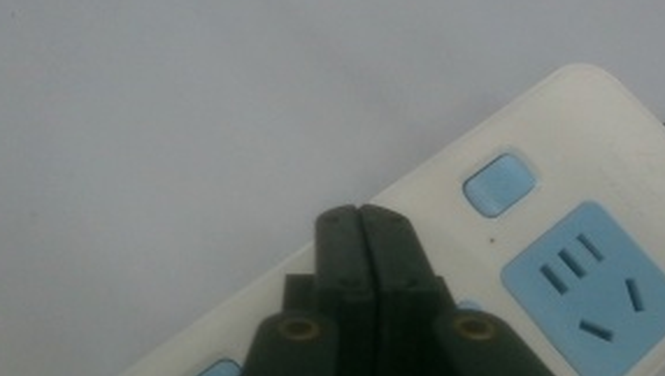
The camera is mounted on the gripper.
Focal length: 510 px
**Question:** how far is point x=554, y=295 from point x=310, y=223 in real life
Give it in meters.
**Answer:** around 0.068 m

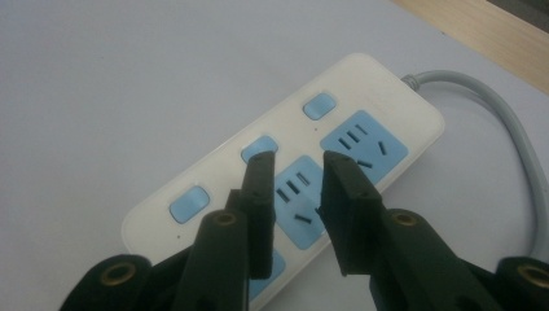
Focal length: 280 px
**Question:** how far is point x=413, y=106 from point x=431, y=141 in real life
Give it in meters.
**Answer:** around 0.022 m

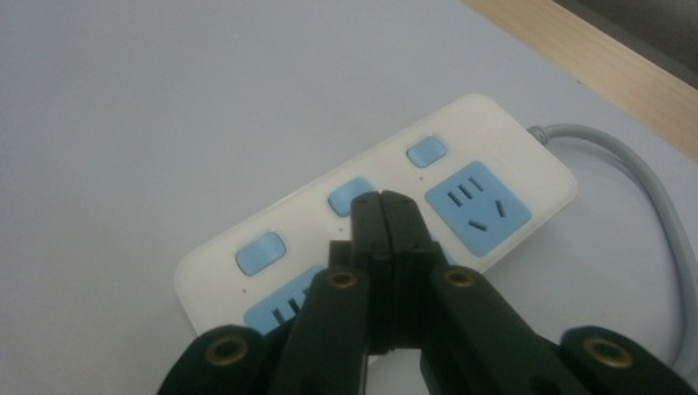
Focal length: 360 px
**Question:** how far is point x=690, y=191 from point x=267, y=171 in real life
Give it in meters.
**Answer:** around 0.234 m

